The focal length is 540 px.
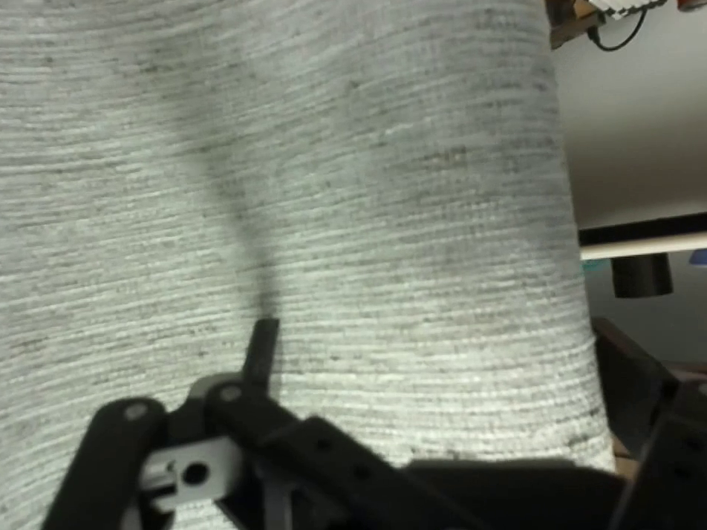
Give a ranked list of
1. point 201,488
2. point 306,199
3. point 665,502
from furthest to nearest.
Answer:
point 306,199 > point 201,488 > point 665,502

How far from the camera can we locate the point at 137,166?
0.176m

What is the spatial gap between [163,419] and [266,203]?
7.7 centimetres

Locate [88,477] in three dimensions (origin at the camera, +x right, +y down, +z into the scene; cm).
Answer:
(-4.4, 3.5, 8.8)

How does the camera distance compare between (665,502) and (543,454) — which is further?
(543,454)

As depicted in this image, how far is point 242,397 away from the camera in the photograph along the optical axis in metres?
0.112

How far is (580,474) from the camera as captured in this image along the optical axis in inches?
3.75

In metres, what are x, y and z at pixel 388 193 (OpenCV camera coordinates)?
(0.009, -0.019, 0.144)

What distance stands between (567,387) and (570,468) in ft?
0.140

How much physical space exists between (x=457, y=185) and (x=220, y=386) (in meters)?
0.074

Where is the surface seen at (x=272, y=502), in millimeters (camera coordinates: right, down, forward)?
(-14, 43, 96)

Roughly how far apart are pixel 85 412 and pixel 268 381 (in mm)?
76

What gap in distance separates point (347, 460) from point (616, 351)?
8.6 centimetres

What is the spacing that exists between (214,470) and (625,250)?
3.833 feet

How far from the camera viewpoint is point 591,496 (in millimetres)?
90

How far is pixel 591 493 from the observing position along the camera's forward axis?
0.091 meters

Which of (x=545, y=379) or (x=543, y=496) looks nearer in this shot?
(x=543, y=496)

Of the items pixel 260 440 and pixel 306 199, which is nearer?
pixel 260 440

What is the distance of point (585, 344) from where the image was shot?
0.460ft

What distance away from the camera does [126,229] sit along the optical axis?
0.573ft

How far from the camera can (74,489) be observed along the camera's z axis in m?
0.085

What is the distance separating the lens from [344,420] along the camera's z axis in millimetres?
151

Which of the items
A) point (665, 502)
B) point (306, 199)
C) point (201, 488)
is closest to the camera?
point (665, 502)
